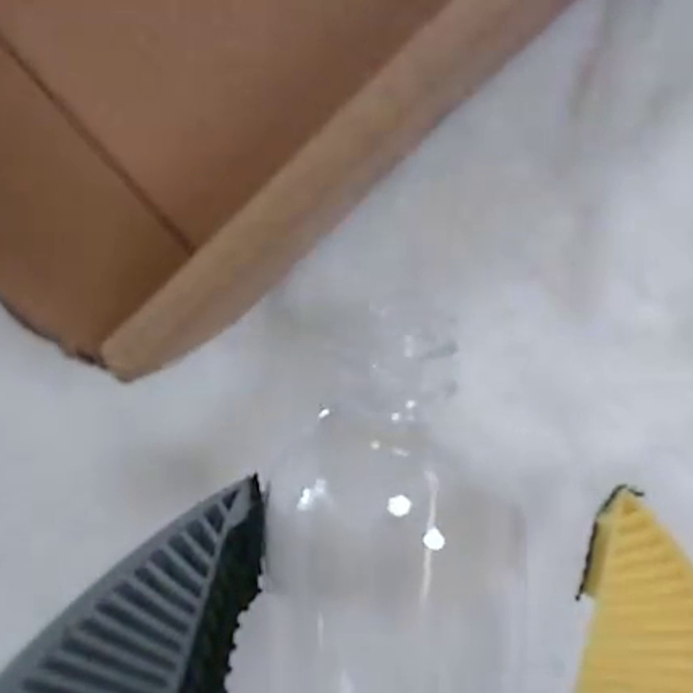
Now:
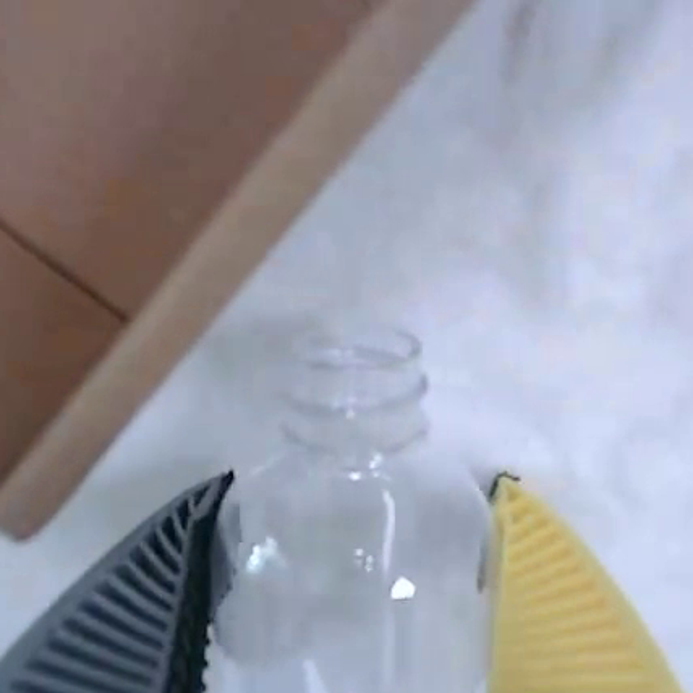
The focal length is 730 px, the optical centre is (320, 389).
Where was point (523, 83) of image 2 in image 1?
[580, 121]
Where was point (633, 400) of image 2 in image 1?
[651, 420]
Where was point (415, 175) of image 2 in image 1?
[476, 189]
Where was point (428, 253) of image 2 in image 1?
[479, 259]
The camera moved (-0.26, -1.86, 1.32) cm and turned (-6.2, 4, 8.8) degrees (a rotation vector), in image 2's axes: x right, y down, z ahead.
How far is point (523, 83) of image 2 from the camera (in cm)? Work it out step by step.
Same point in image 1: (580, 121)
Lens distortion: small
With the camera's turn undone = (580, 121) rotated by (6.2, -4, -8.8) degrees = (484, 0)
Shift in y = 0 - 83 = -83 px
Pixels from centre = 0 - 389 = -389 px
Depth = (focal length * move down - pixels from centre * move ahead) / shift = (730 * (-1.86) - (-389) * 1.32) / (-83) = (-1357.8 - (-513.48)) / (-83) = -844.32 / (-83) = 10.2 cm
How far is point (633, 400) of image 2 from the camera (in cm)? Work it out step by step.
Same point in image 1: (651, 420)
Lens distortion: small
With the camera's turn undone = (651, 420) rotated by (6.2, -4, -8.8) degrees = (588, 295)
Shift in y = 295 - 400 = -105 px
Pixels from centre = 295 - 389 = -94 px
Depth = (focal length * move down - pixels from centre * move ahead) / shift = (730 * (-1.86) - (-94) * 1.32) / (-105) = (-1357.8 - (-124.08)) / (-105) = -1233.72 / (-105) = 11.7 cm
